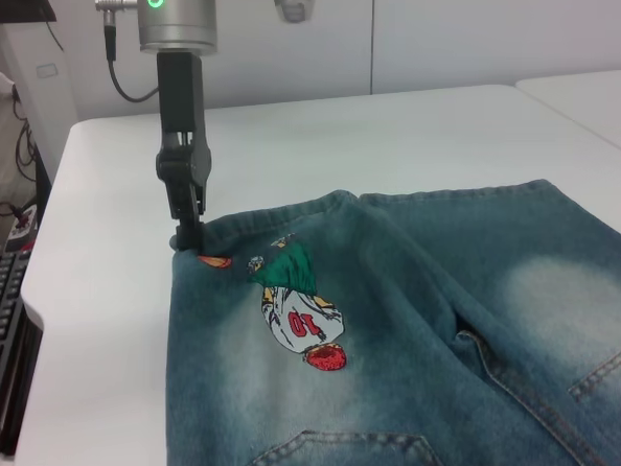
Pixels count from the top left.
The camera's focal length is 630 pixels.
(1) How much distance separates the camera from the surface at column 399, row 413? Roughly is fine. Reply in plain English.
Solution: 35 cm from the camera.
(2) What is the distance between the camera and the surface at column 308, row 186? Roughly is fine. Reply in plain English.
Solution: I'd estimate 61 cm.
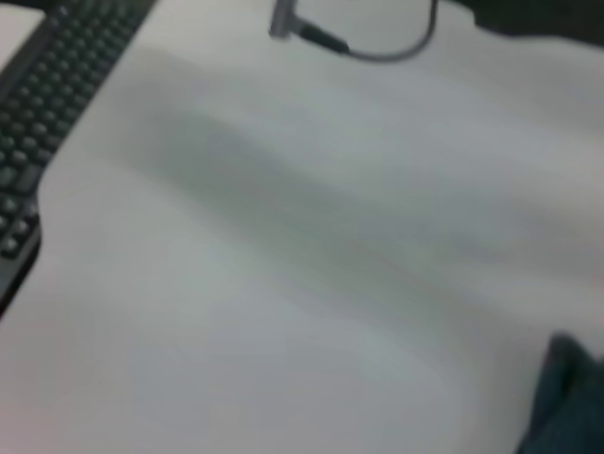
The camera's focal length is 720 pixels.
(3) How much distance separates the camera from the surface at column 213, row 204? Roughly is fine. Reply in plain English.
Solution: 38 cm from the camera.
(4) What is the distance between the camera and the surface at column 369, row 338? Roughly is fine. Reply in plain English.
Solution: I'd estimate 33 cm.
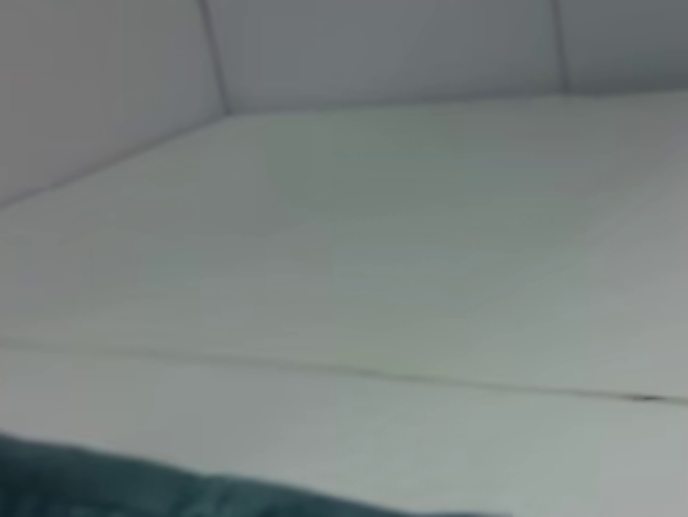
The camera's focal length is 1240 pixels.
(5) How much distance separates the camera from the surface at column 429, row 369? Roughly is fine. Reply in plain English.
Solution: 57 cm from the camera.
(6) What is the distance between the camera and the surface at column 610, row 213? Roughly is fine. Reply in plain English.
Solution: I'd estimate 77 cm.
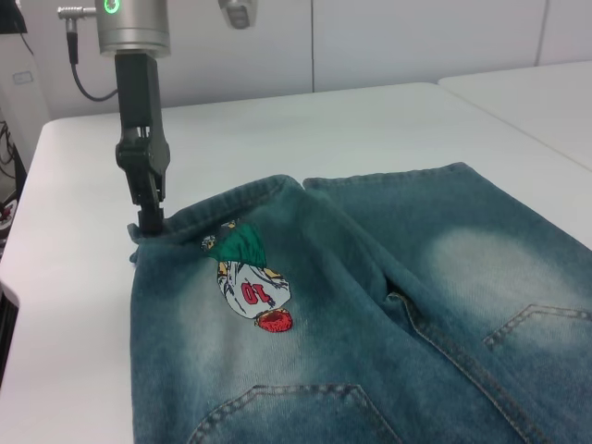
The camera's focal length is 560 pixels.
(7) How much distance separates the camera from the surface at column 359, row 270? Roughly is fine. Reply in plain English.
Solution: 42 cm from the camera.
(8) What is the distance between the camera and the surface at column 374, row 287? Roughly is fine. Reply in plain English.
Solution: I'd estimate 40 cm.
